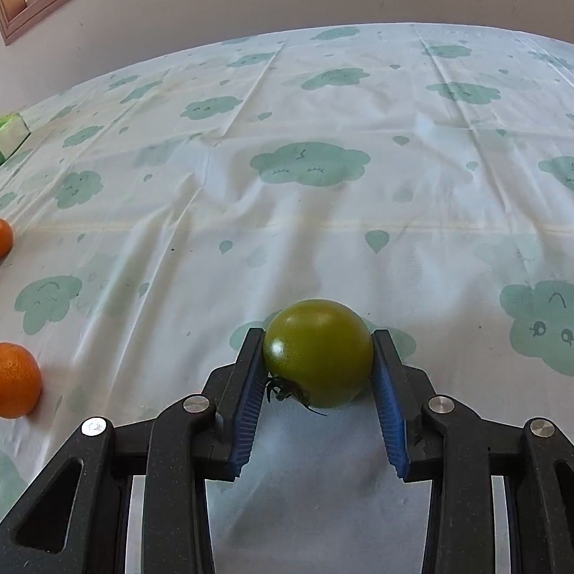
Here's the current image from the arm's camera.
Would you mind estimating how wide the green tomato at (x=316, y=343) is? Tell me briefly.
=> Roughly 3.4 centimeters.
